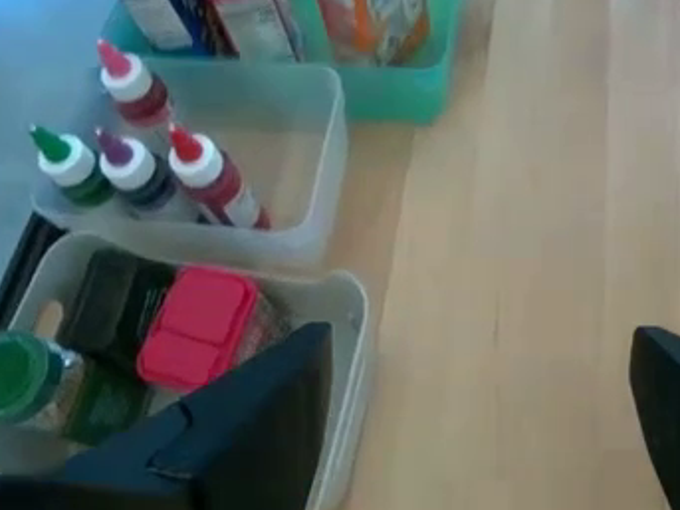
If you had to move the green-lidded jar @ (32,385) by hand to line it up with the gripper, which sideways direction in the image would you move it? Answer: right
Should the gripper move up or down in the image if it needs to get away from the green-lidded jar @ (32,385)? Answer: up
